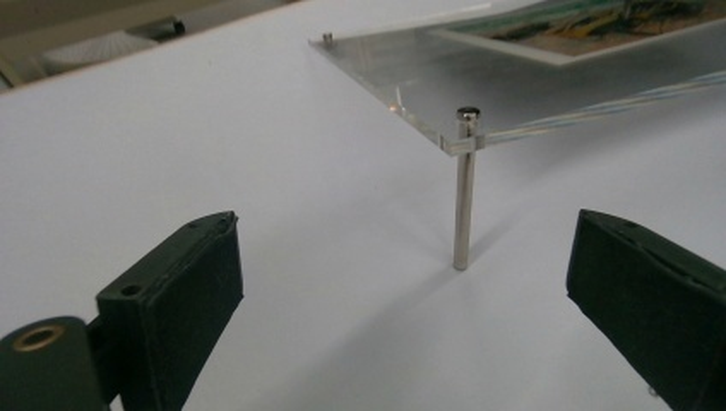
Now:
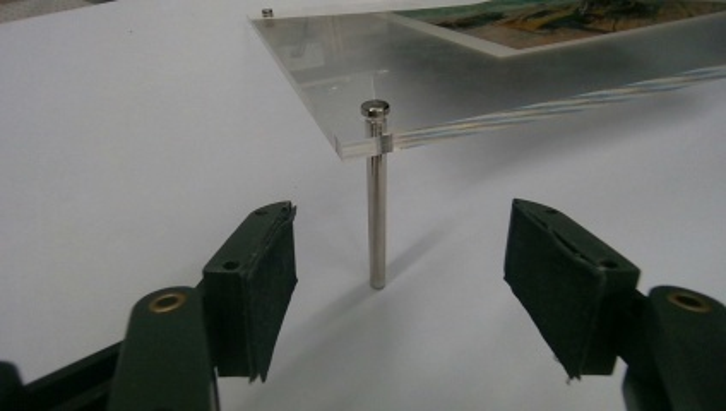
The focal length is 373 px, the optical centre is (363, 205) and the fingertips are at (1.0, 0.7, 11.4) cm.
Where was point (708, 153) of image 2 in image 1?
out of view
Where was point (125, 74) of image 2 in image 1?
[212, 100]
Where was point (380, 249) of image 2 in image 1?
[465, 234]
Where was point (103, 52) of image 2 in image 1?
[191, 83]
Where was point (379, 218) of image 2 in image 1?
[464, 205]
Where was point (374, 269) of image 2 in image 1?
[457, 252]
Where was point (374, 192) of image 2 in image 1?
[462, 184]
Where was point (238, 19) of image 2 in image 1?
[300, 44]
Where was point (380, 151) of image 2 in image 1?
[474, 149]
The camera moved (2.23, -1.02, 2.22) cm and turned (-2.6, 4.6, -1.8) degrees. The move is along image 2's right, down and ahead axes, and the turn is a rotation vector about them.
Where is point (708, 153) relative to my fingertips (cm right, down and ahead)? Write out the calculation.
Same point in image 1: out of view, so can't triangulate
Depth ≈ 19.9 cm
Right of the camera ≈ 18.6 cm
Down from the camera ≈ -2.8 cm
From the fingertips = (right, down, depth) - fingertips = (18.6, -2.8, 19.9) - (1.0, 0.7, 11.4) = (17.6, -3.5, 8.5) cm
Between the fingers? no
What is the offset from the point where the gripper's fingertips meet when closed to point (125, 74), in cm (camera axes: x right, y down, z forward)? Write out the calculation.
Same point in image 1: (212, 100)
Lens distortion: small
With the camera's turn undone = (212, 100) rotated by (2.6, -4.6, 1.8) degrees = (177, 72)
Parallax in x = 177 - 125 = 52 px
Pixels from centre = 177 - 363 = -186 px
Depth = (focal length * move right - pixels from centre * move ahead) / parallax = (373 * 2.23 - (-186) * 2.22) / 52 = (831.79 - (-412.92)) / 52 = 1244.71 / 52 = 23.9 cm
Right of the camera ≈ -15.4 cm
Down from the camera ≈ -8.5 cm
From the fingertips = (right, down, depth) - fingertips = (-15.4, -8.5, 23.9) - (1.0, 0.7, 11.4) = (-16.4, -9.2, 12.5) cm
Between the fingers? no
